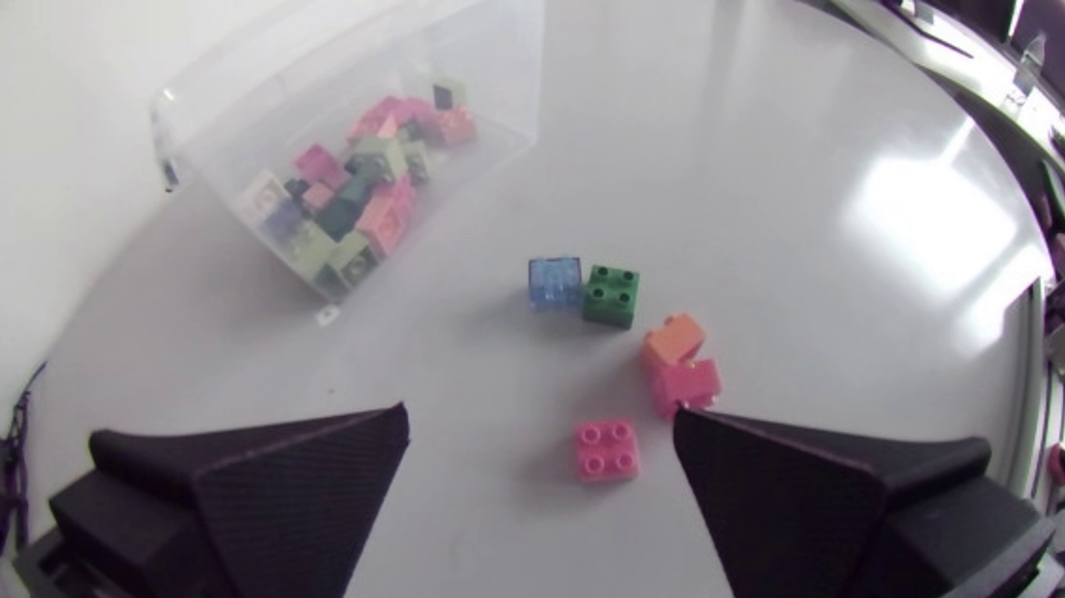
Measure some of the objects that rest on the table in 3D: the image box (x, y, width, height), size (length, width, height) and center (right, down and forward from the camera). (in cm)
orange toy brick: [642, 314, 64, 56], [3.2, 2.4, 3.1], [8.0, 3.1, 23.8] cm
translucent blue toy brick: [529, 258, 52, 52], [3.0, 2.0, 3.0], [1.4, -0.7, 26.8] cm

